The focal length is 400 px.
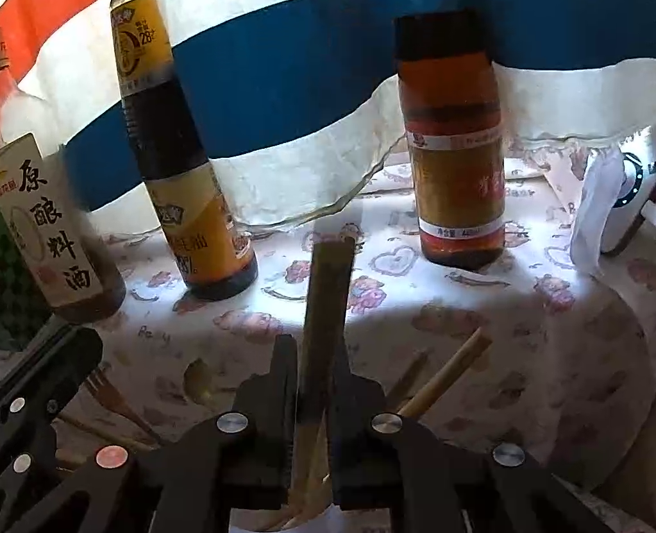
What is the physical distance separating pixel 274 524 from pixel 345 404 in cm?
13.5

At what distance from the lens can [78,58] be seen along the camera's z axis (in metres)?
0.21

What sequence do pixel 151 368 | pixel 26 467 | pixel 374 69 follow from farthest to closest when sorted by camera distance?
1. pixel 151 368
2. pixel 374 69
3. pixel 26 467

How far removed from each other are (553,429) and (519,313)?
0.11 m

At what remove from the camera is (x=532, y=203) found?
0.29 m

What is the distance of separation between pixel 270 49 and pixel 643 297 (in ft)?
0.87

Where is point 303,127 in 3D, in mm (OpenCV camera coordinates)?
(-11, -66, 180)

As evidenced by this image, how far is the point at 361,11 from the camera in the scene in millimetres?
181

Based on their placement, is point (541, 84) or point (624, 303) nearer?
point (541, 84)

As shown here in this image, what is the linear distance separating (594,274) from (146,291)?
34.4 centimetres

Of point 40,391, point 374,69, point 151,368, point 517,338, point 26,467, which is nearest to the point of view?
point 26,467

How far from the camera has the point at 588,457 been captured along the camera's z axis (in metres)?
0.30

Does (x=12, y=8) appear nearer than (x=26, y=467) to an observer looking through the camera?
No

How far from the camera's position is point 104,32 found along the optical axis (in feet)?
0.67

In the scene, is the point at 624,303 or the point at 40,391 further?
the point at 624,303

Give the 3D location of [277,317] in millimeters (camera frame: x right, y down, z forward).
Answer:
(-33, 34, 255)

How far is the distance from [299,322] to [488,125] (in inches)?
6.65

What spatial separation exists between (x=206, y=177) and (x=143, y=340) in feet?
0.42

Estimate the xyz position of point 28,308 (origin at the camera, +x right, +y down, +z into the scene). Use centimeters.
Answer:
(-27.0, 4.3, 28.0)

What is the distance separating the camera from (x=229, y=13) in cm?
14.7

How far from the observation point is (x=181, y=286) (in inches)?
12.20

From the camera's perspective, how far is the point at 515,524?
51 millimetres

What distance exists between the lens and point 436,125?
8.40 inches
